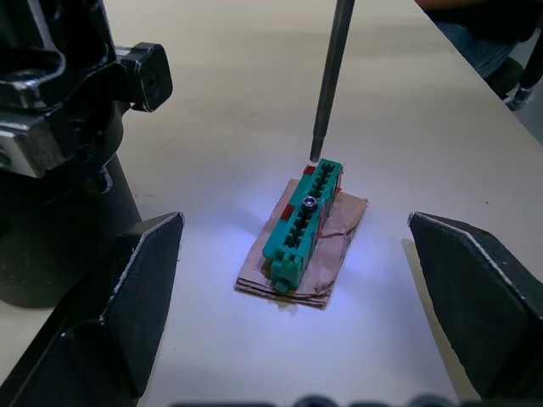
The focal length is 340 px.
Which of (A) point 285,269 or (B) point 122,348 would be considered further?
(A) point 285,269

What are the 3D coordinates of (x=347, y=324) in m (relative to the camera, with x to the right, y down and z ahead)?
(0.020, 0.033, 0.090)

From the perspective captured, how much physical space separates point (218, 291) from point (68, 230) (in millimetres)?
42

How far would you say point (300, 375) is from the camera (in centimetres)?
8.1

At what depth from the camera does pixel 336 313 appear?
9.3cm

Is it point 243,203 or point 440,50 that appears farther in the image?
point 440,50

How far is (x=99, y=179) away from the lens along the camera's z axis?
80 mm

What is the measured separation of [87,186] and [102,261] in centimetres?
2.1

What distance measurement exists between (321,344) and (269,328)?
14 millimetres

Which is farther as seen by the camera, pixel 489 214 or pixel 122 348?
pixel 489 214

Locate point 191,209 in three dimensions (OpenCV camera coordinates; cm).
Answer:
(-2.9, 0.3, 12.0)

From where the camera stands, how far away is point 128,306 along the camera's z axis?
2.51 inches

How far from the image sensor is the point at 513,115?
0.176 metres

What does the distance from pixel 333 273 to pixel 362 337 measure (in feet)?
0.064

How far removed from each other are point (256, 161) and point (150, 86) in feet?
0.227

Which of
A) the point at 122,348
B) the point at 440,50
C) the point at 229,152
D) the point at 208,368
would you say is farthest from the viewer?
the point at 440,50

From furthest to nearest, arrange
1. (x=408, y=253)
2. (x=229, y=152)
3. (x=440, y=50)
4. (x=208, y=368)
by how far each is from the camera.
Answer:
1. (x=440, y=50)
2. (x=229, y=152)
3. (x=408, y=253)
4. (x=208, y=368)

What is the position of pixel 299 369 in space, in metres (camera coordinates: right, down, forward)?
(0.007, 0.041, 0.082)

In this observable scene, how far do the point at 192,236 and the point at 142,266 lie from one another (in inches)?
1.60

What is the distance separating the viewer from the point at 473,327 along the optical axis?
0.231 feet

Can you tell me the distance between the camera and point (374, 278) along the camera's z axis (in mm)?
101

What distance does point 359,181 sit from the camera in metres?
0.133

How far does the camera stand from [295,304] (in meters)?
0.095
